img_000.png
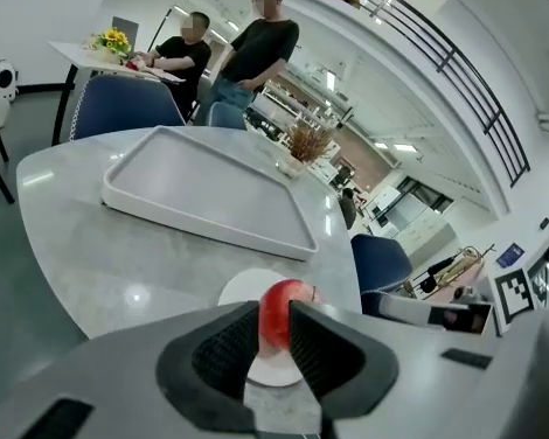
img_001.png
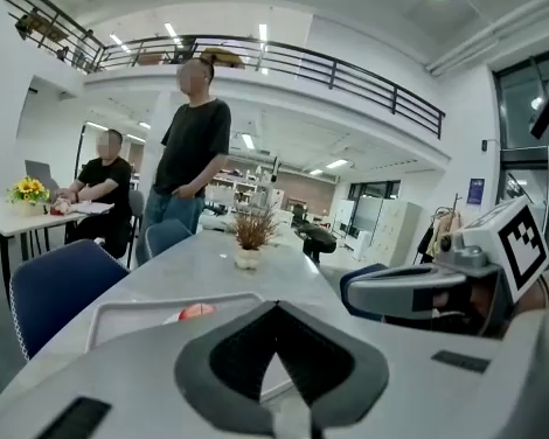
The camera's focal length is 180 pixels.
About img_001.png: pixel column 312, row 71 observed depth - 244.4 centimeters
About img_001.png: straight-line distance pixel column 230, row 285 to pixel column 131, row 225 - 130.8 centimeters
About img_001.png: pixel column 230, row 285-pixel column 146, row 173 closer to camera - pixel column 230, row 285
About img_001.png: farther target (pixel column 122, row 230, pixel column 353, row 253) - pixel column 353, row 253
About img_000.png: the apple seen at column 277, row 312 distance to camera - 16.3 centimeters
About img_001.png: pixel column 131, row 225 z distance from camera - 126.3 centimeters
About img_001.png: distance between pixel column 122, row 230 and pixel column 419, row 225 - 473.1 centimeters
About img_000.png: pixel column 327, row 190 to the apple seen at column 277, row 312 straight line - 92.5 centimeters
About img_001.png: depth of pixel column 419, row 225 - 314.1 centimeters
